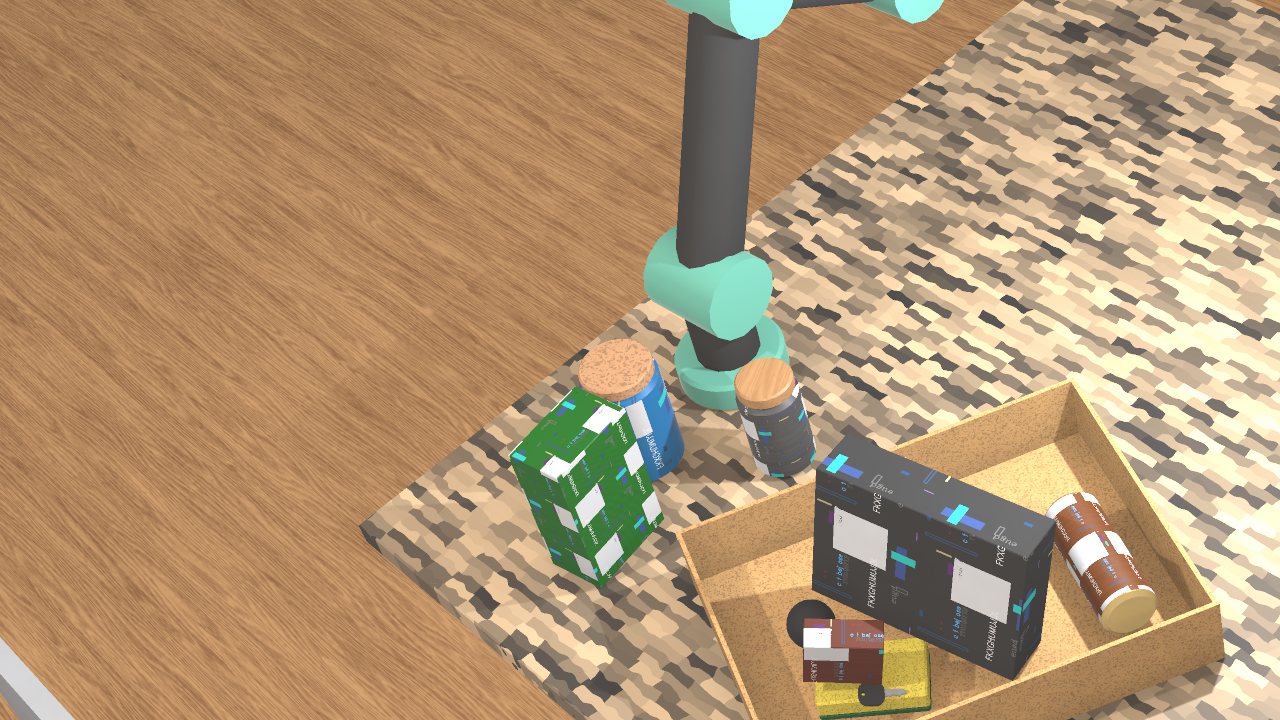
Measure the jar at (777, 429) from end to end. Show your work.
Real size ≈ 12.2 cm
Opposite edges: (757, 359), (790, 475)
Size in pixels = √((790 − 757)² + (475 − 359)²) = 121 px
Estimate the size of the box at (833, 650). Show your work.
Real size ≈ 6.8 cm
Opposite edges: (803, 650), (883, 652)
Size in pixels = √((883 − 803)² + (652 − 650)²) = 80 px
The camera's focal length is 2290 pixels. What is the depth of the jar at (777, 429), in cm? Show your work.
Distance = focal length × real size / size in pixels = 2290 × 12.2 / 121 = 230.9 cm
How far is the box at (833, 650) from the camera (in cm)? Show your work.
Distance = focal length × real size / size in pixels = 2290 × 6.8 / 80 = 194.7 cm
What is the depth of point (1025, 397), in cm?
213.6
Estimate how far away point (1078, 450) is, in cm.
217.1
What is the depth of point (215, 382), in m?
3.639
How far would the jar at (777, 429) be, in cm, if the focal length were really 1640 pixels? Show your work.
Distance = focal length × real size / size in pixels = 1640 × 12.2 / 121 = 165.4 cm
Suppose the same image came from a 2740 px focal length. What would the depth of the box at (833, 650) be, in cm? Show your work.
Distance = focal length × real size / size in pixels = 2740 × 6.8 / 80 = 232.9 cm
